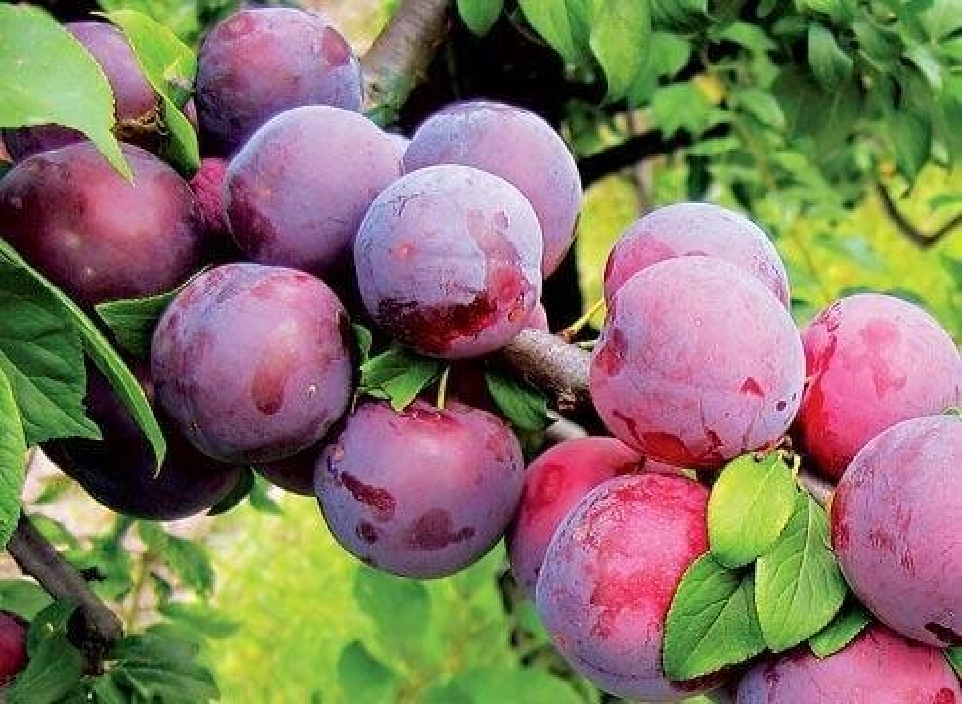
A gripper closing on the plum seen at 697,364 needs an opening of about 4.7 centimeters.
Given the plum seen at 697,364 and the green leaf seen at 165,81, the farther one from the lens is the green leaf.
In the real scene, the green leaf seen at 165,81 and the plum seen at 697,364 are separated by 16.9 centimeters, point to point.
